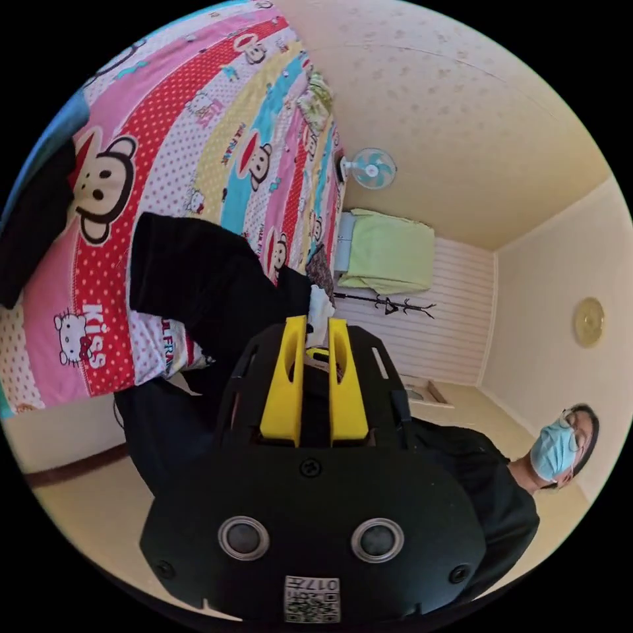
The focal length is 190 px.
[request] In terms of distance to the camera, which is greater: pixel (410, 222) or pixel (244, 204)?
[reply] Pixel (410, 222) is deeper.
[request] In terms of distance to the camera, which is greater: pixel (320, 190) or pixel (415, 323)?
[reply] Pixel (415, 323) is deeper.
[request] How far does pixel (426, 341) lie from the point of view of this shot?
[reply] I'd say 2.60 meters.
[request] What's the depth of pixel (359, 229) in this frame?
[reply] It's 2.34 meters away.
